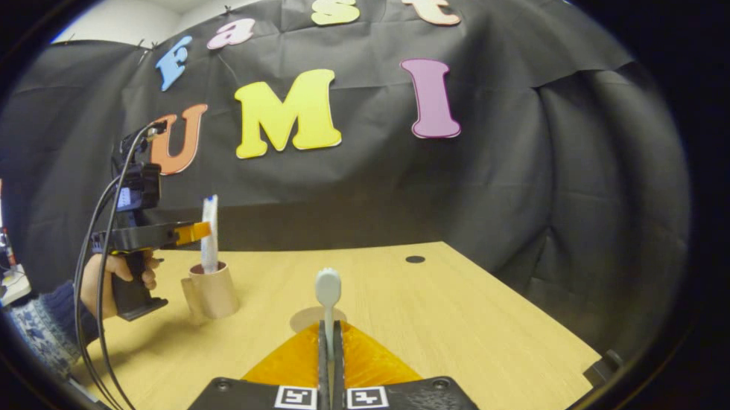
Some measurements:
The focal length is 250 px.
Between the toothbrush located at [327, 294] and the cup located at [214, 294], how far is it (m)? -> 0.264
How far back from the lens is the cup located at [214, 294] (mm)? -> 276
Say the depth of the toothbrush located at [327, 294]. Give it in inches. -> 4.8
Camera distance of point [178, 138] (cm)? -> 70.5
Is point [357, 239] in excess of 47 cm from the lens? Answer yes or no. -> Yes
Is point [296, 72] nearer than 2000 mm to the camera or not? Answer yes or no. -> Yes
